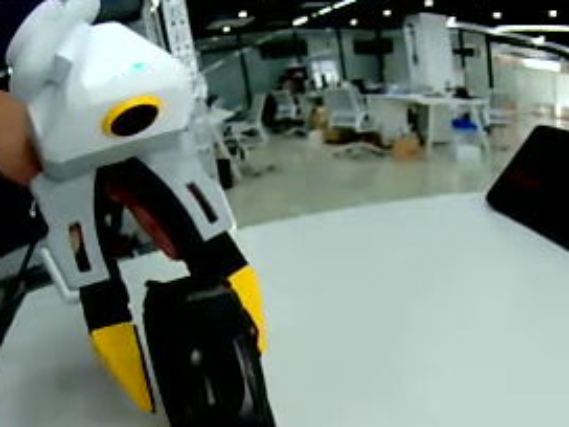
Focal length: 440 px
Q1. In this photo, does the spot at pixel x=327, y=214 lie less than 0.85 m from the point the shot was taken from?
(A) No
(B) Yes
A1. B

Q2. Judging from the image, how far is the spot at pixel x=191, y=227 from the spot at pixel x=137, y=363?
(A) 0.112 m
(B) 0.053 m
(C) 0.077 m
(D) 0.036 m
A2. C

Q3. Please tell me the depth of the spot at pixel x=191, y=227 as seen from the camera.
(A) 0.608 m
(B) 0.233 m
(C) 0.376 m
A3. B

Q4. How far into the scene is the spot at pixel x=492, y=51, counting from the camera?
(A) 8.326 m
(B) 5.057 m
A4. B

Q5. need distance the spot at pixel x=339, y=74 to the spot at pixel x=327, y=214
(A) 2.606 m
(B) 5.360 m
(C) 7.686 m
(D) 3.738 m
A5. B

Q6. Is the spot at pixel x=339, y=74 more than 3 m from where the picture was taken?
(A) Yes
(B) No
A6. A

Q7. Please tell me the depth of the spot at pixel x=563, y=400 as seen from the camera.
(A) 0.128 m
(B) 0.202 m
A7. B

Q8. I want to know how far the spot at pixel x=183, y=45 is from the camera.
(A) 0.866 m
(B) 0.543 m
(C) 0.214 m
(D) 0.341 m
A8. A

